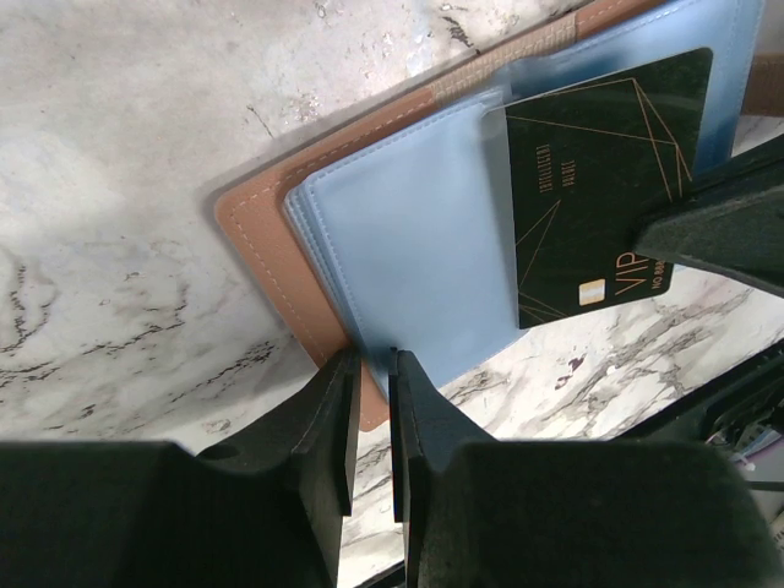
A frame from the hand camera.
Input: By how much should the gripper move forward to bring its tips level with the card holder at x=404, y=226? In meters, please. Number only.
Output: 0.015
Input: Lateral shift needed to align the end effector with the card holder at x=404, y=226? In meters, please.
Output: 0.009 right
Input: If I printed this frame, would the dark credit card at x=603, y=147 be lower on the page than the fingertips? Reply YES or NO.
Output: NO
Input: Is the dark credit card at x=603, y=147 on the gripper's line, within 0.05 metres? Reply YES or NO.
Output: NO
